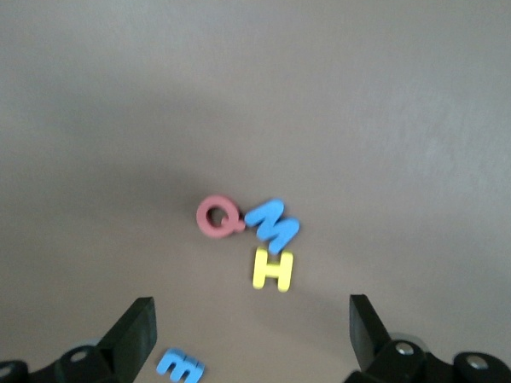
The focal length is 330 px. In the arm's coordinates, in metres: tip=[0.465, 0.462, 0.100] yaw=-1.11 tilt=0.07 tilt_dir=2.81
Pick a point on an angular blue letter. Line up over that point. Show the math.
Angular blue letter: at (281, 231)
Spot straight below the gripper: (266, 236)
Offset right in the picture ~ 0.013 m
Offset up in the picture ~ 0.004 m
Picture right, in the arm's axes = (cos(yaw), sin(yaw)) = (cos(-1.11), sin(-1.11)) = (0.445, -0.896)
Picture up, in the arm's axes = (-sin(yaw), cos(yaw)) = (0.896, 0.445)
Move = offset right * picture right + offset up * picture up = 0.013 * (0.445, -0.896) + 0.004 * (0.896, 0.445) = (0.009, -0.010) m
Goal = tip + move = (0.465, 0.462) + (0.009, -0.010) = (0.474, 0.452) m
Length of the move = sqrt(0.009**2 + (-0.010)**2) = 0.013 m
Lined up before the move (within 0.02 m)? 0.013 < 0.02, so yes
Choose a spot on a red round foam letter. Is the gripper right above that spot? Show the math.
Red round foam letter: at (232, 224)
Spot straight below the gripper: (266, 236)
Offset right in the picture ~ -0.026 m
Offset up in the picture ~ 0.009 m
Picture right, in the arm's axes = (cos(yaw), sin(yaw)) = (cos(-1.11), sin(-1.11)) = (0.445, -0.896)
Picture up, in the arm's axes = (-sin(yaw), cos(yaw)) = (0.896, 0.445)
Move = offset right * picture right + offset up * picture up = -0.026 * (0.445, -0.896) + 0.009 * (0.896, 0.445) = (-0.004, 0.027) m
Goal = tip + move = (0.465, 0.462) + (-0.004, 0.027) = (0.461, 0.489) m
Length of the move = sqrt((-0.004)**2 + 0.027**2) = 0.027 m
Lined up (within 0.02 m)? 0.027 >= 0.02, so no
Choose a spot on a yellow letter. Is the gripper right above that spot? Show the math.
Yellow letter: at (281, 271)
Spot straight below the gripper: (266, 236)
Offset right in the picture ~ 0.012 m
Offset up in the picture ~ -0.030 m
Picture right, in the arm's axes = (cos(yaw), sin(yaw)) = (cos(-1.11), sin(-1.11)) = (0.445, -0.896)
Picture up, in the arm's axes = (-sin(yaw), cos(yaw)) = (0.896, 0.445)
Move = offset right * picture right + offset up * picture up = 0.012 * (0.445, -0.896) + (-0.030) * (0.896, 0.445) = (-0.022, -0.024) m
Goal = tip + move = (0.465, 0.462) + (-0.022, -0.024) = (0.443, 0.438) m
Length of the move = sqrt((-0.022)**2 + (-0.024)**2) = 0.033 m
Lined up (within 0.02 m)? 0.033 >= 0.02, so no
